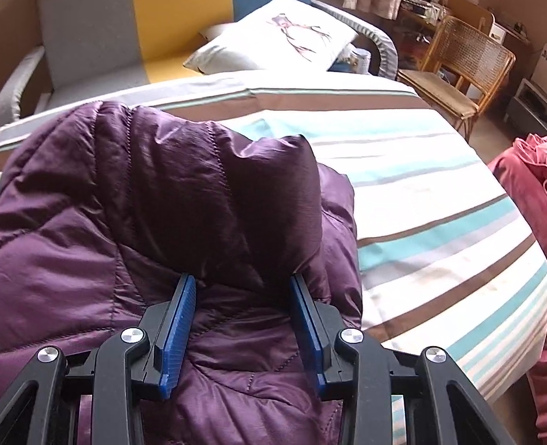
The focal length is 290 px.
estimated depth of point (173, 324): 0.083 metres
point (432, 375) depth value: 0.060 metres
point (188, 151) camera range: 0.116 metres
Euclidean distance point (454, 390) to point (173, 324): 0.086 metres
camera range to point (233, 155): 0.114 metres
